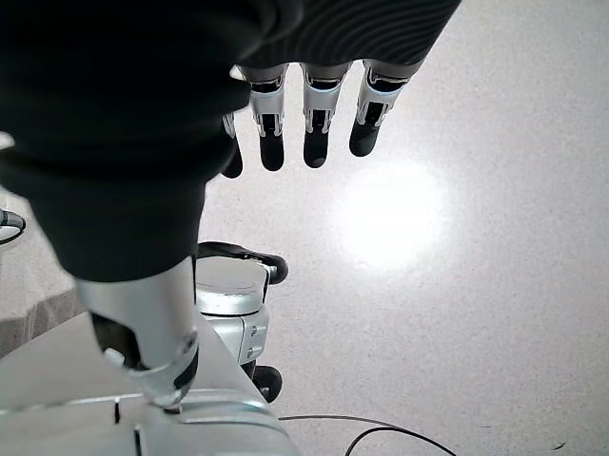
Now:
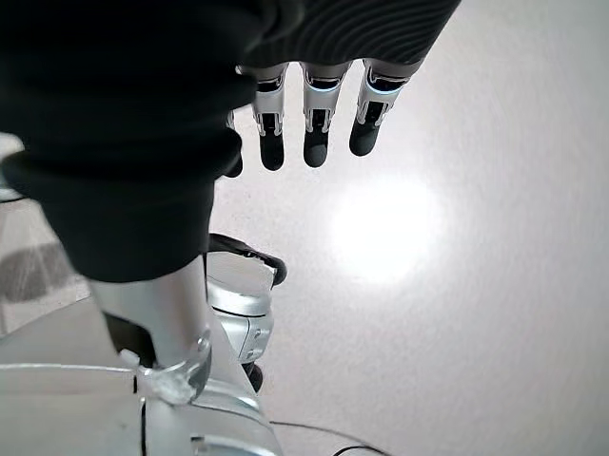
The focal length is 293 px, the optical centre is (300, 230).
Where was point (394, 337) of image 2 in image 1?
[409, 317]
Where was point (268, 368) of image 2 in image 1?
[285, 368]
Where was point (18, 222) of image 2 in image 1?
[14, 262]
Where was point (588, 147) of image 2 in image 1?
[580, 89]
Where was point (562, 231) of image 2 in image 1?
[567, 180]
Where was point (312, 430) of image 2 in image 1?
[340, 425]
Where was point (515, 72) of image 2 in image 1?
[489, 25]
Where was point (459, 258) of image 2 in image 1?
[463, 226]
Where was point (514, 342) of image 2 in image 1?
[535, 303]
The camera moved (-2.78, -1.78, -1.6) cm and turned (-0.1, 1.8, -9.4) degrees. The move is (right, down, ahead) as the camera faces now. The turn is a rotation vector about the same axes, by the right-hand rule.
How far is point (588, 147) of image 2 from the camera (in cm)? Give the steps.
Same point in image 1: (580, 89)
Lens distortion: small
With the camera's turn undone = (580, 89) rotated by (0.1, -1.8, 9.4) degrees = (582, 138)
Parallax in y = 138 - 147 = -9 px, too small to triangulate
Estimated depth ≈ 69.5 cm
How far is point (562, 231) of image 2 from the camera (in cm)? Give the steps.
Same point in image 1: (567, 180)
Lens distortion: small
With the camera's turn undone = (567, 180) rotated by (0.1, -1.8, 9.4) degrees = (555, 223)
Parallax in y = 223 - 231 = -8 px, too small to triangulate
Estimated depth ≈ 67.6 cm
